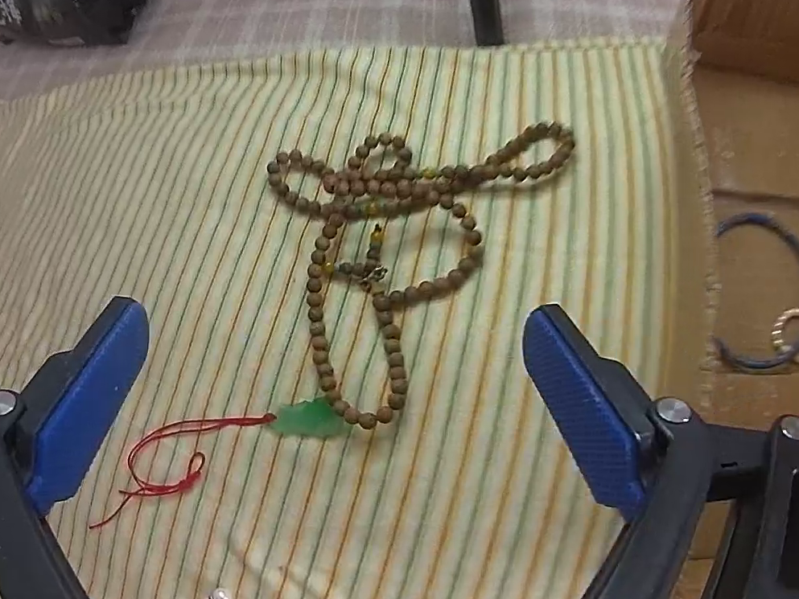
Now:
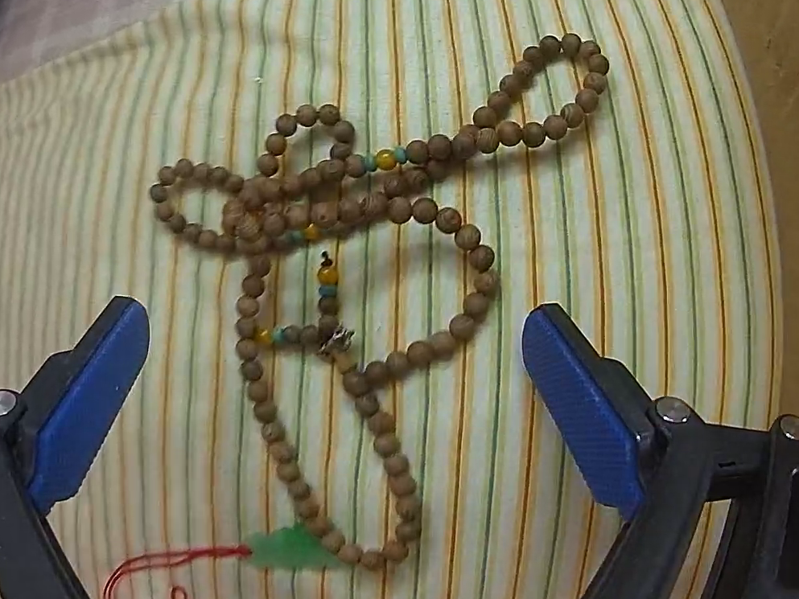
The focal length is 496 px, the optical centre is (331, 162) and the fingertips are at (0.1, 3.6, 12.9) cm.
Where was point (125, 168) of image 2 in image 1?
[248, 149]
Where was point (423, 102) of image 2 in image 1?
[457, 147]
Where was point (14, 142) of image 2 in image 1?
[151, 114]
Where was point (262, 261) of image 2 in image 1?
[336, 221]
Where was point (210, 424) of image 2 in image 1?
[270, 323]
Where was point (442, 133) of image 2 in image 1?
[465, 164]
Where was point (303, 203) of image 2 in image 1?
[371, 191]
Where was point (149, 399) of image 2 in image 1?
[227, 303]
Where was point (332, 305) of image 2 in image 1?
[376, 255]
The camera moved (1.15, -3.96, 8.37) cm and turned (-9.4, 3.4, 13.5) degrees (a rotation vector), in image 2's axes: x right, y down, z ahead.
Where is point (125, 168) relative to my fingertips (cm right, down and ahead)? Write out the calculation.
Same point in image 1: (248, 149)
Lens distortion: too large to triangulate
Depth by eye: about 17.5 cm
Right of the camera: about -7.7 cm
Down from the camera: about 0.2 cm
From the fingertips = (right, down, depth) - fingertips = (-7.7, 0.2, 17.5) - (0.1, 3.6, 12.9) = (-7.8, -3.4, 4.6) cm
Is that point where the fingertips would close? no
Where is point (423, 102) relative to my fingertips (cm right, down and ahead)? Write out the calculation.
Same point in image 1: (457, 147)
Lens distortion: small
With the camera's turn undone = (457, 147) rotated by (9.4, -3.4, -13.5) degrees = (412, 40)
Parallax in y = 40 - 102 = -62 px
Pixels from centre = 40 - 162 = -122 px
Depth = (focal length * move down - pixels from centre * move ahead) / parallax = (496 * (-3.96) - (-122) * 8.37) / (-62) = (-1964.16 - (-1021.14)) / (-62) = -943.02 / (-62) = 15.2 cm
Right of the camera = (x - centre x) * depth / focal length = (423 - 331) * 15.2 / 496 = 2.8 cm
Down from the camera = (y - centre y) * depth / focal length = (102 - 162) * 15.2 / 496 = -1.8 cm
From the fingertips = (right, down, depth) - fingertips = (2.8, -1.8, 15.2) - (0.1, 3.6, 12.9) = (2.7, -5.4, 2.3) cm
Is that point where the fingertips would close? no
